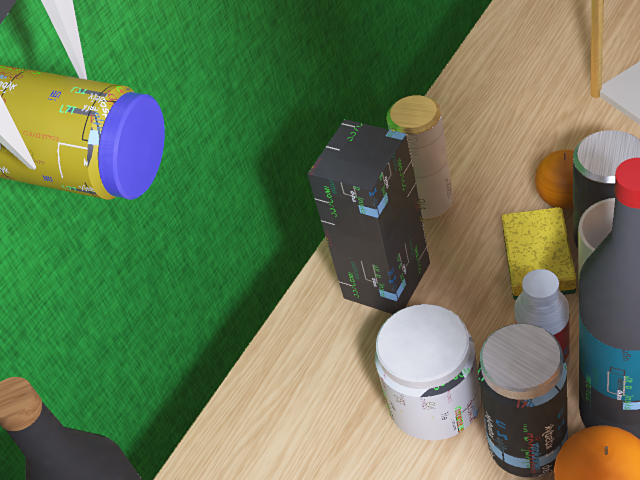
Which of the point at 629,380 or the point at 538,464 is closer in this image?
the point at 629,380

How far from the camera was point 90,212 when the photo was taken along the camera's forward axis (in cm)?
111.4

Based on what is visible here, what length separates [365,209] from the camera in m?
0.891

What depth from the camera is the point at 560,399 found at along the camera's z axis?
793 mm

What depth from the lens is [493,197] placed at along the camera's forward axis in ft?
3.541

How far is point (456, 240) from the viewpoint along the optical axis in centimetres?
105.2

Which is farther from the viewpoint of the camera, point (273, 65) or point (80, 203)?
point (273, 65)

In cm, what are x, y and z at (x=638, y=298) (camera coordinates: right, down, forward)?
(22.5, 4.1, 72.3)

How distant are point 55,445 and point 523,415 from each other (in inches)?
13.73

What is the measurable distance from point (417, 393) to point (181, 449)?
9.61 inches

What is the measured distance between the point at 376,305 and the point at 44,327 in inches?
14.44

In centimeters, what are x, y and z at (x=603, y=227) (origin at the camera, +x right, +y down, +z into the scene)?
(26.1, -1.2, 94.3)

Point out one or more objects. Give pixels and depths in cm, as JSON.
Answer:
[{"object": "box", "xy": [371, 215], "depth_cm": 89.3}, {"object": "jar", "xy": [524, 398], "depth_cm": 77.3}]

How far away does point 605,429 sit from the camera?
0.814 m

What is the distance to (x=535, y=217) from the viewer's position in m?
1.019

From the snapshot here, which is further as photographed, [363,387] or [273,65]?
[273,65]

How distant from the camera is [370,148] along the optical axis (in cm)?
89.7

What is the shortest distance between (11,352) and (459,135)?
53.8 cm
